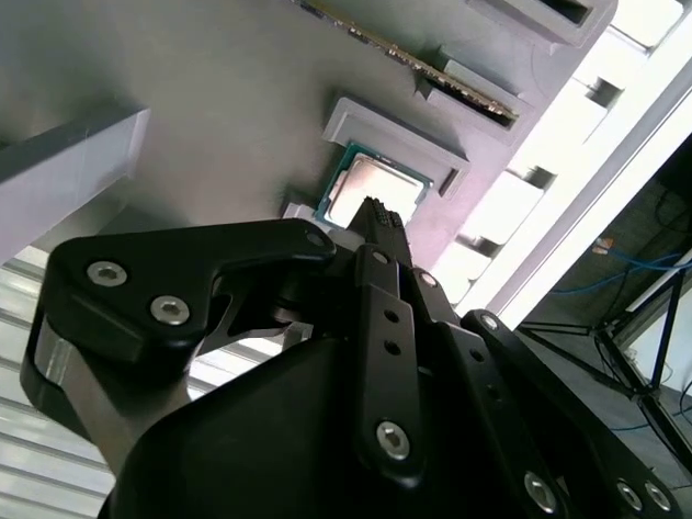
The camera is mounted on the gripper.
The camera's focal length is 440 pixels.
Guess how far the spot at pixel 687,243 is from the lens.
1096 mm.
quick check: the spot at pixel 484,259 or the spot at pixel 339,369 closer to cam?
The spot at pixel 339,369.
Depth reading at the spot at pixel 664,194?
1079 mm.
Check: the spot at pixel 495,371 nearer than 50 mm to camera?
Nope.
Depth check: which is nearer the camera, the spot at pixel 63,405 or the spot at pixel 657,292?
The spot at pixel 63,405.
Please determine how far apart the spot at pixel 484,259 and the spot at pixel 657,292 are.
1097 mm.
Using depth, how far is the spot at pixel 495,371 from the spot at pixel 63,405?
86 mm.
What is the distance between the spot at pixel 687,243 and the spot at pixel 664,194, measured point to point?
140 mm.
